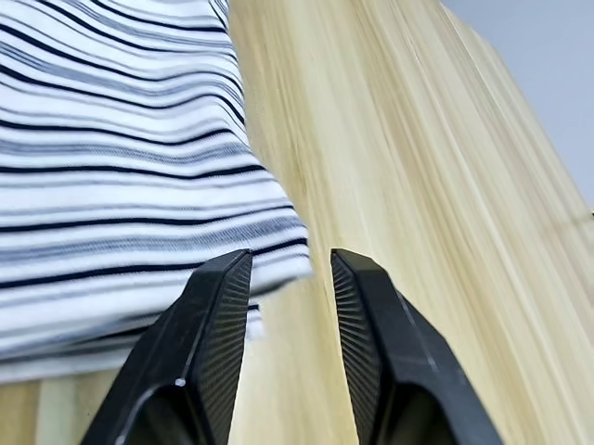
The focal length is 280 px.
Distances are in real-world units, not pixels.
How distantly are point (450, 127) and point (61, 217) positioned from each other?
0.40 metres

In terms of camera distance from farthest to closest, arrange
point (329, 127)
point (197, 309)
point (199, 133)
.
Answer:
1. point (329, 127)
2. point (199, 133)
3. point (197, 309)

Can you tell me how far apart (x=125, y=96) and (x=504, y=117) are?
2.010ft

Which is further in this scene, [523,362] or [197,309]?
[523,362]

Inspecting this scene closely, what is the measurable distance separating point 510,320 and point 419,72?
32.5 centimetres

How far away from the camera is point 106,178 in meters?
0.12

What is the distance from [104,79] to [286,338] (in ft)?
0.52

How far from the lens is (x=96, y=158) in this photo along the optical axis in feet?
0.39

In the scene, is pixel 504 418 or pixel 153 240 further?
pixel 504 418

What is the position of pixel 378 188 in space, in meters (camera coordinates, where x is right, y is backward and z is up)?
(0.066, -0.227, 0.040)

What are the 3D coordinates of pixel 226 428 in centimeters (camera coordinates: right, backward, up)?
(-1.7, -6.9, -4.6)

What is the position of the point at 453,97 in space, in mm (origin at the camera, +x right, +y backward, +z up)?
(228, -411, 205)

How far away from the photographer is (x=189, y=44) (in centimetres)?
17.8

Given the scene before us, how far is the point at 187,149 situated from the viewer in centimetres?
14.3

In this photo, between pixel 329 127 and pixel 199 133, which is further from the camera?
pixel 329 127

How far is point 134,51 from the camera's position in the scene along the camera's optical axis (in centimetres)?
15.9

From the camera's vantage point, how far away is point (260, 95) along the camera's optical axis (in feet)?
0.66

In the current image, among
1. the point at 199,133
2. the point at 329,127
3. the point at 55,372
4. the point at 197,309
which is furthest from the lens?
the point at 329,127

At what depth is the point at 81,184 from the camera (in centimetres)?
11.1

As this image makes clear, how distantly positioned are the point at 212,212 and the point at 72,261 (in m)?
0.06

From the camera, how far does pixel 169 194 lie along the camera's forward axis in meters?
0.13

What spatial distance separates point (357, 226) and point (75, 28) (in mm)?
195

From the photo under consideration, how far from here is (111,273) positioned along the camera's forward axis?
102 mm
